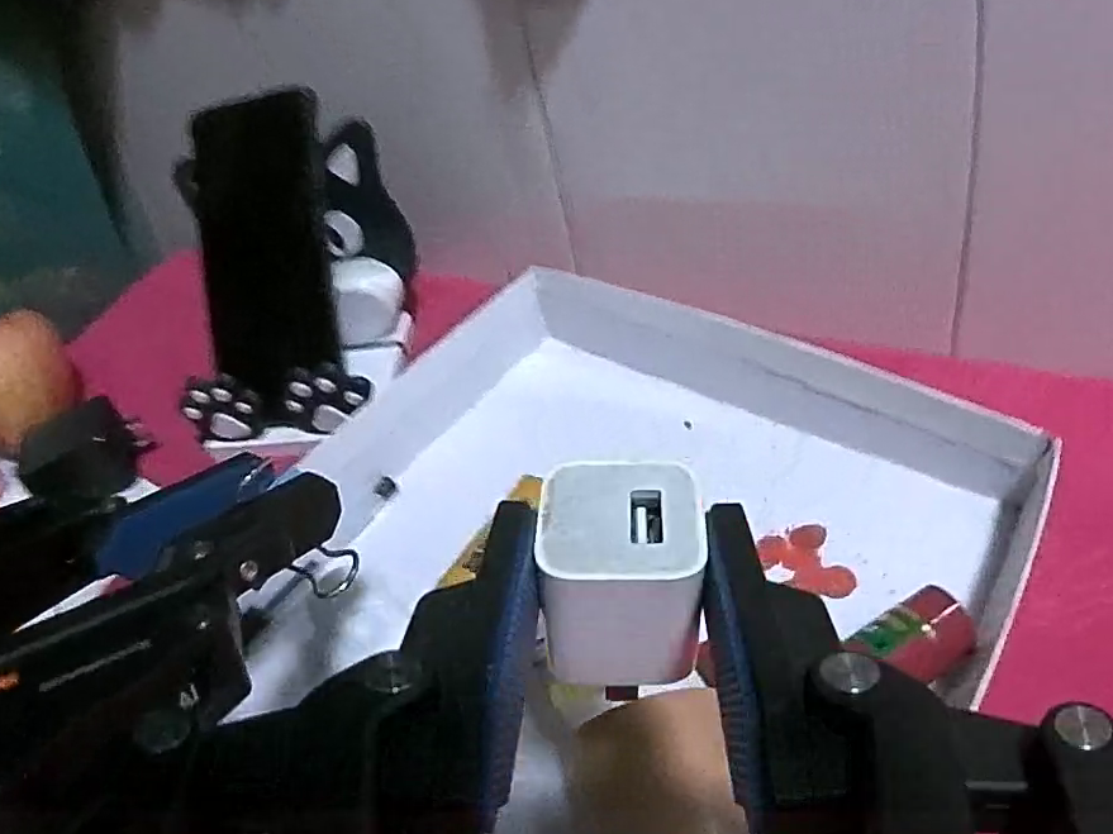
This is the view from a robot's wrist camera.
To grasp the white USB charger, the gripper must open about 0.9 inches.
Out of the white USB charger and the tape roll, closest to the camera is the white USB charger.
